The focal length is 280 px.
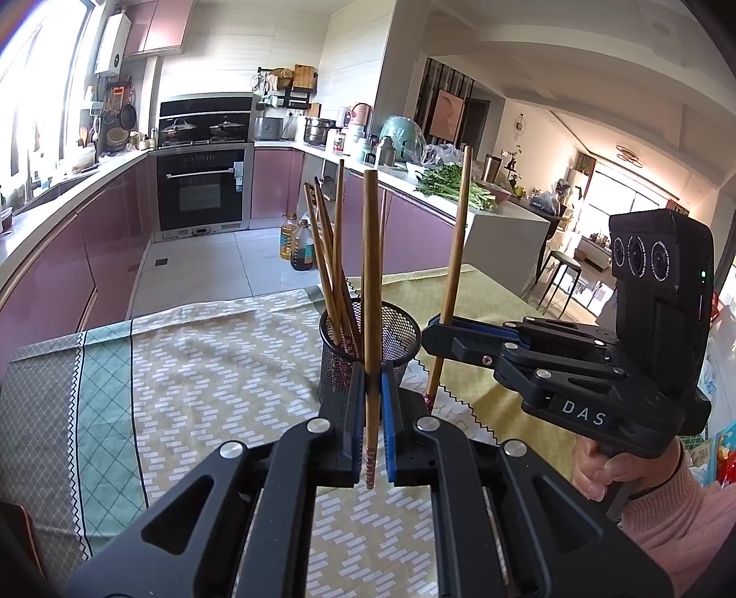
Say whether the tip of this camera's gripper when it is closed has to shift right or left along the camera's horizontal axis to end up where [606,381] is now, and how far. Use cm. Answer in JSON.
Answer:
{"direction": "right", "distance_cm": 10.7}

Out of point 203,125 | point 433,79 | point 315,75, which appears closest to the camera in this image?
point 203,125

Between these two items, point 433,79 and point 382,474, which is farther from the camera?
point 433,79

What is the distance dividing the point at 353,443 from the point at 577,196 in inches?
287.27

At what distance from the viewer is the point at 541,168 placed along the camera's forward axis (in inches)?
181.98

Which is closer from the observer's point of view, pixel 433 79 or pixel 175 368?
pixel 175 368

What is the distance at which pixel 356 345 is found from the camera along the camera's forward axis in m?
0.256

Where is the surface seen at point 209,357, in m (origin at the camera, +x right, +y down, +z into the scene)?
(-0.184, 0.068, 0.284)

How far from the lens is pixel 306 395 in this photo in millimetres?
276

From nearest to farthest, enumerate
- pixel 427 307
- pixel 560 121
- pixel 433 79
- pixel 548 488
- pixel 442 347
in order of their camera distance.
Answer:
1. pixel 548 488
2. pixel 442 347
3. pixel 427 307
4. pixel 433 79
5. pixel 560 121

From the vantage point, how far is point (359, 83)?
170.2cm

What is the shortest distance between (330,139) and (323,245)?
1982 millimetres

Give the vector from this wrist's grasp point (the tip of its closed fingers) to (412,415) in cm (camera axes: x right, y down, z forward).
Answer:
(1.4, 0.3, -4.6)

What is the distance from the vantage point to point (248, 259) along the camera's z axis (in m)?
1.954

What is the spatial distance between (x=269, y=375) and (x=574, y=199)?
23.625 ft

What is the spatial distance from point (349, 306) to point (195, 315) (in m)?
0.222

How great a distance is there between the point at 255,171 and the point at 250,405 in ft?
7.688

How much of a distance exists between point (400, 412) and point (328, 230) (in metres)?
0.185

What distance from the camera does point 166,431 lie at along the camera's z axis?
0.196 meters

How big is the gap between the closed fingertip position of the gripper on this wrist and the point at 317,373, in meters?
0.190

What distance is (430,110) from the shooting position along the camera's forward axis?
11.017ft

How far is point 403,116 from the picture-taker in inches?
69.87

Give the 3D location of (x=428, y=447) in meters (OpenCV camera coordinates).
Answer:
(0.016, 0.041, 0.070)

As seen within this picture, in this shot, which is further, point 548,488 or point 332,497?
point 332,497

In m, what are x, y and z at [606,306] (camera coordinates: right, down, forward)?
(3.671, 0.125, 3.287)

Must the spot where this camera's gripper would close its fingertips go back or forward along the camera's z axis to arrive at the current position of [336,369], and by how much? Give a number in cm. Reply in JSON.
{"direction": "forward", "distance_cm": 9.8}

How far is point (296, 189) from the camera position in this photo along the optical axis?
7.395 feet
